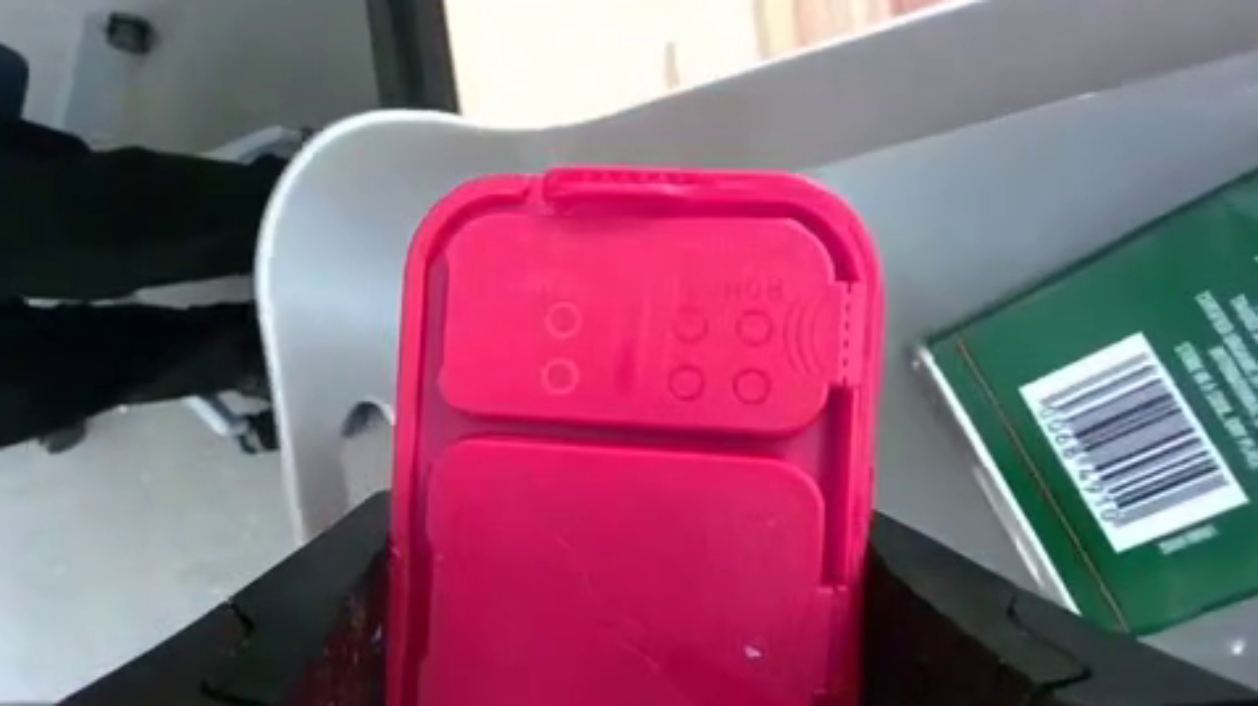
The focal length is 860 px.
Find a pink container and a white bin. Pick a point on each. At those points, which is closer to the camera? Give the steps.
Pink container: pixel (642, 339), depth: about 8.2 cm
White bin: pixel (1033, 116), depth: about 16.2 cm
Compare the depths: 8.2 < 16.2
Closer to the camera: pink container
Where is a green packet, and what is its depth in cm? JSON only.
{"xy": [1154, 389], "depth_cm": 13.0}
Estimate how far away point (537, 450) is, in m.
0.084
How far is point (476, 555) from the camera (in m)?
0.085
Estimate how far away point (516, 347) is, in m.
0.084
